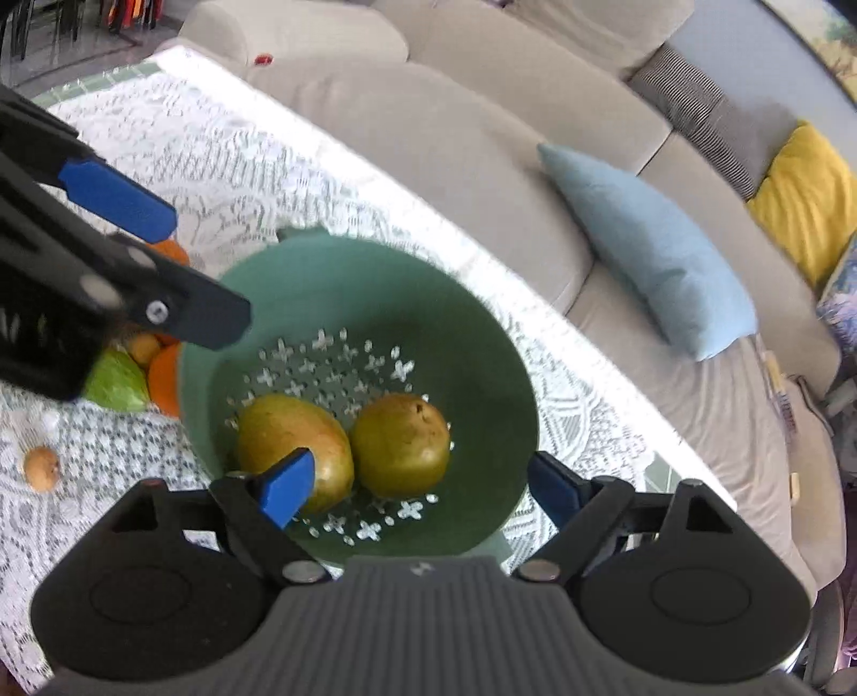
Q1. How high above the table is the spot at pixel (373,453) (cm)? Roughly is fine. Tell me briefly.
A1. Its height is 5 cm.

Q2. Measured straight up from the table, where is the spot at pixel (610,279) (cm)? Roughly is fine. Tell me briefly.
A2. Its height is 0 cm.

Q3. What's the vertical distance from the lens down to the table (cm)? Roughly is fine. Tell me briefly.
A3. The camera is at 25 cm.

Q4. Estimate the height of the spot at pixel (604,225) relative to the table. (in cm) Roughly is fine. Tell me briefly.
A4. It's 5 cm up.

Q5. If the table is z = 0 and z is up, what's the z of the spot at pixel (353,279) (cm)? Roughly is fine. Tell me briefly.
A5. It's 6 cm up.

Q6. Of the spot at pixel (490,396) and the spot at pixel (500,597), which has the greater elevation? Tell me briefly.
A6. It's the spot at pixel (500,597).

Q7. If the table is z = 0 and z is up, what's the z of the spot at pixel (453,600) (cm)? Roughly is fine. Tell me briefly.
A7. It's 19 cm up.

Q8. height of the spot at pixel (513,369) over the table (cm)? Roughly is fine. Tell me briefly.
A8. Its height is 8 cm.

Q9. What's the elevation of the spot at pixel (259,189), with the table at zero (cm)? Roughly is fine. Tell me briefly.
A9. Its height is 0 cm.

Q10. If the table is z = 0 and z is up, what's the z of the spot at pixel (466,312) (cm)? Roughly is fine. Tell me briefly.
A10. It's 7 cm up.

